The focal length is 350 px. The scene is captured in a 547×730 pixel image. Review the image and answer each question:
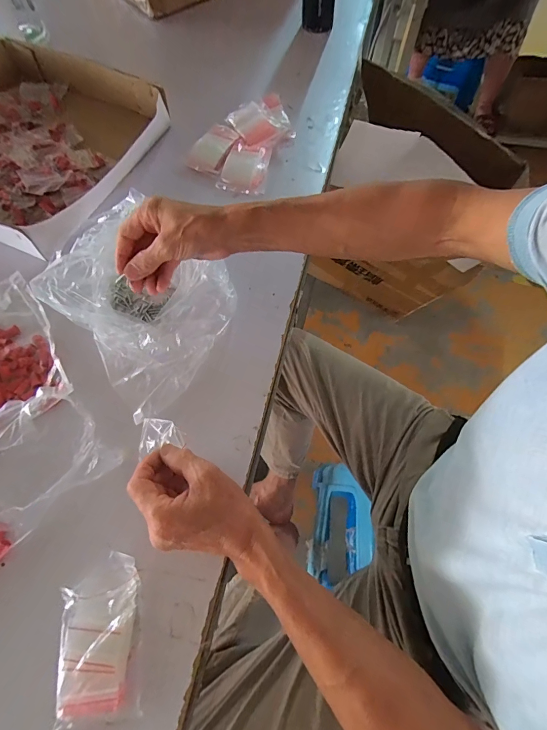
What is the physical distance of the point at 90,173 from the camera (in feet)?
1.869

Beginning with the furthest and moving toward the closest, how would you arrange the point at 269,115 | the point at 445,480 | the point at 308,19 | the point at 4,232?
the point at 308,19 > the point at 269,115 > the point at 4,232 > the point at 445,480

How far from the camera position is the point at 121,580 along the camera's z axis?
13.21 inches

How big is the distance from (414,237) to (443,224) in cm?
2.8

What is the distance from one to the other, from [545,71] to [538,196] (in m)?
2.103

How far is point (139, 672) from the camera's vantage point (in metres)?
0.314

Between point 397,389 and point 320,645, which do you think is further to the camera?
point 397,389

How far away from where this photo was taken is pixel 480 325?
52.72 inches

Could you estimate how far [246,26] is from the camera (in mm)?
776

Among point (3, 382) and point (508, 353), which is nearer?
point (3, 382)

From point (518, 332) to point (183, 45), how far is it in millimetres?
1391

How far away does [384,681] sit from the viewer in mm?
273

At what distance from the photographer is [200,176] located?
1.859 feet

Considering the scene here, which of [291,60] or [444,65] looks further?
[444,65]

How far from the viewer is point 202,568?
35.3cm

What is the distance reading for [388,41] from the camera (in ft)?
4.341

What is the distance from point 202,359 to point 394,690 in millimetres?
349

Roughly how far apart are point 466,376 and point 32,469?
135.3cm

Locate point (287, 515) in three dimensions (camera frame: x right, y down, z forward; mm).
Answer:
(36, 383, 890)

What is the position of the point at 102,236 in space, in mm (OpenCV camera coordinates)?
(-218, -164, 444)

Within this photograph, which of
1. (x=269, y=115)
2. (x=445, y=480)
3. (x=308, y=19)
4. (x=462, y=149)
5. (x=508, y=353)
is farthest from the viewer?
(x=508, y=353)

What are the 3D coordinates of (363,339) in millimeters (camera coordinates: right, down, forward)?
(334, -94, 1295)

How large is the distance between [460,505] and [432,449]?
0.445ft
